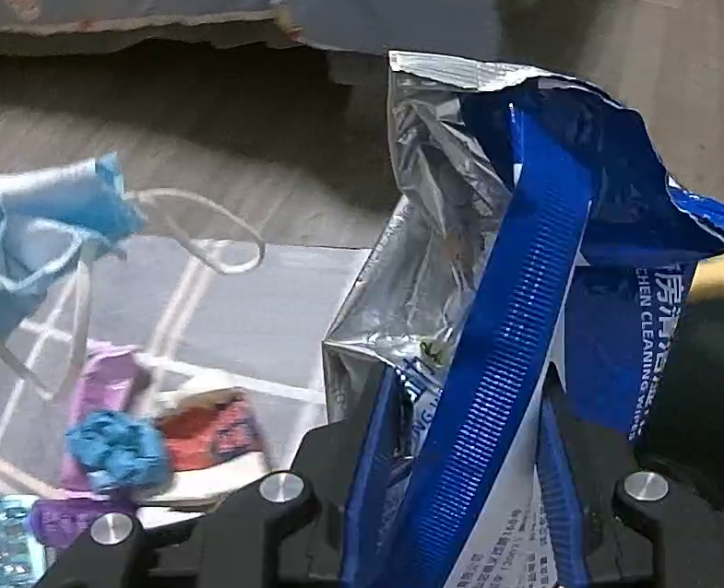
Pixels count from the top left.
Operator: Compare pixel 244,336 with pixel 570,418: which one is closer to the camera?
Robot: pixel 570,418
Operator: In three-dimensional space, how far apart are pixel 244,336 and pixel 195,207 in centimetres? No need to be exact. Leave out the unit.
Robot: 48
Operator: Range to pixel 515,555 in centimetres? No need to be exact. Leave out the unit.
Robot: 11
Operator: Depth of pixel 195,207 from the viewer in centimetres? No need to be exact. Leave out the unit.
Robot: 80
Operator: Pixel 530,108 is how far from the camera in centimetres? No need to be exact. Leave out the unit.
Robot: 10
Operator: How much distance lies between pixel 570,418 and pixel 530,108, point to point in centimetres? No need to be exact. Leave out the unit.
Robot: 6
